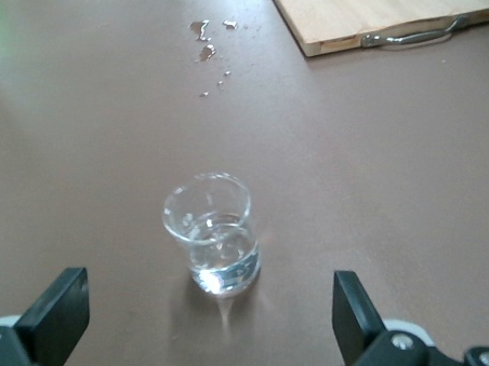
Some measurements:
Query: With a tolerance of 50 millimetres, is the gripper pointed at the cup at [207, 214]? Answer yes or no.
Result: yes
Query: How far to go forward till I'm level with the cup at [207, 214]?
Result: 130 millimetres
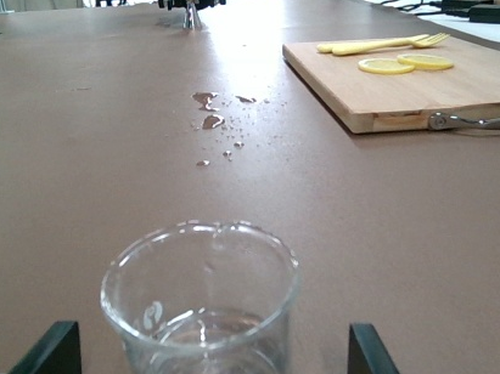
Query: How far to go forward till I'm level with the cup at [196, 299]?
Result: 28 millimetres
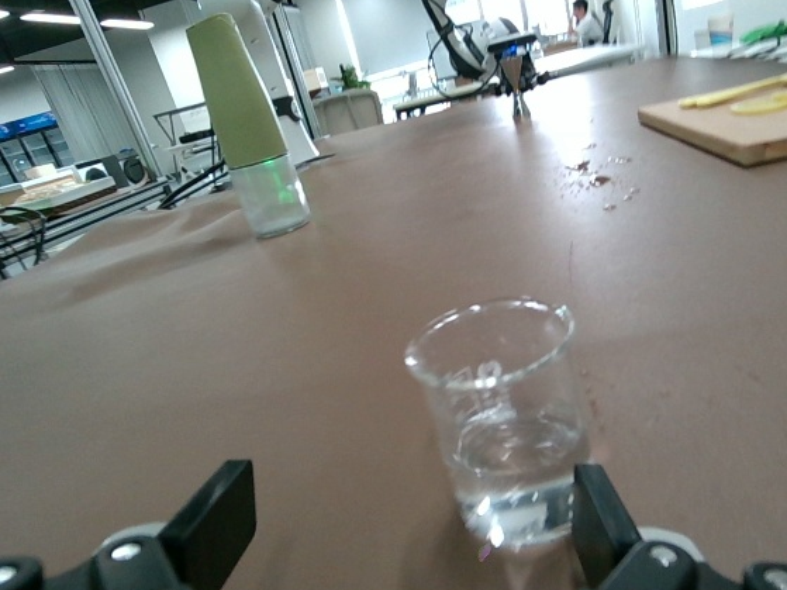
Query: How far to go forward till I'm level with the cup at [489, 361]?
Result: 90 millimetres
